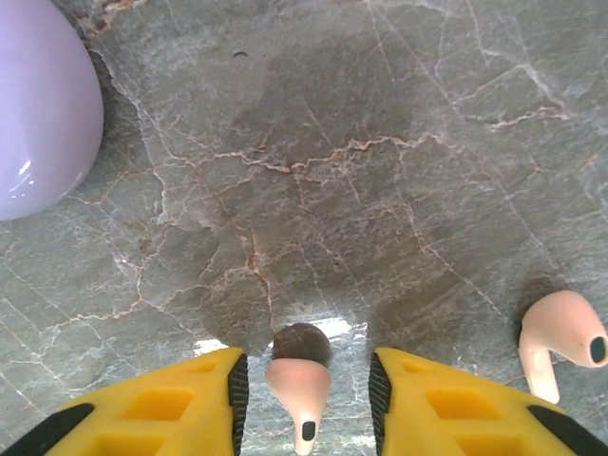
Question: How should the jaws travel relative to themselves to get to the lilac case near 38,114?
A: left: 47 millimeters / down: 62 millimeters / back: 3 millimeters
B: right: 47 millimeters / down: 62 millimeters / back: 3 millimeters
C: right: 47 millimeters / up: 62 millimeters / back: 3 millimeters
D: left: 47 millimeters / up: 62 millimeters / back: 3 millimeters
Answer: D: left: 47 millimeters / up: 62 millimeters / back: 3 millimeters

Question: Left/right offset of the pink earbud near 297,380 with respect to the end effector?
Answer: left: 3 millimeters

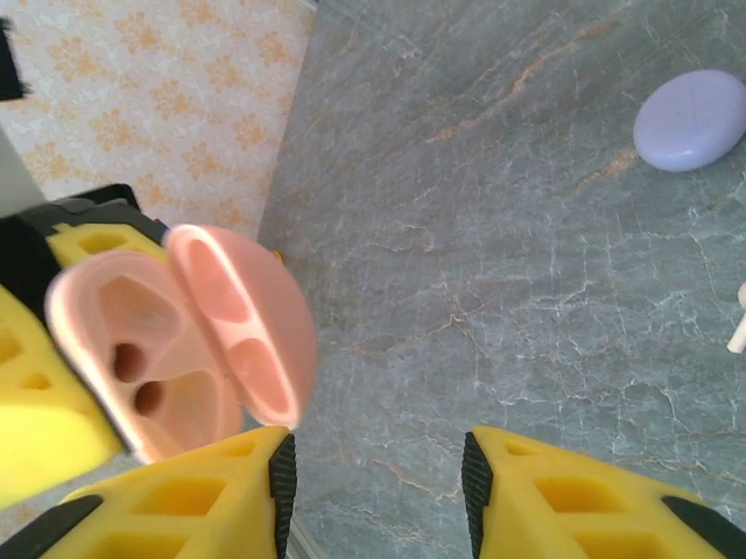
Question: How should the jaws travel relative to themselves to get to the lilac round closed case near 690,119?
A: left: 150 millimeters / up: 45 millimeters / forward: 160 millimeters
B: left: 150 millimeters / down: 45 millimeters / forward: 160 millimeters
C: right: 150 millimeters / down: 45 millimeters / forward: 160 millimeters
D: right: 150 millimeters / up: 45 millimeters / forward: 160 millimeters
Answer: D: right: 150 millimeters / up: 45 millimeters / forward: 160 millimeters

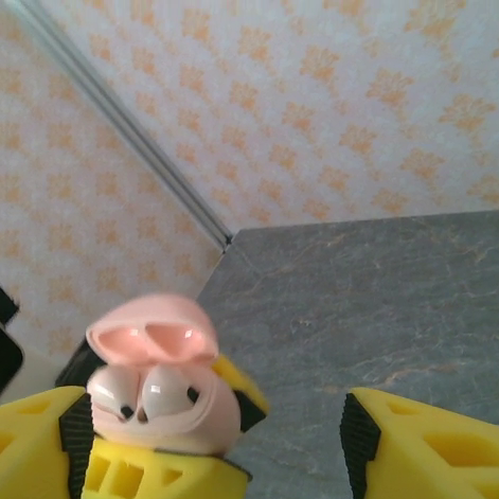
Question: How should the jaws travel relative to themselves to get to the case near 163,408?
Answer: left: 15 millimeters / down: 15 millimeters / forward: 14 millimeters

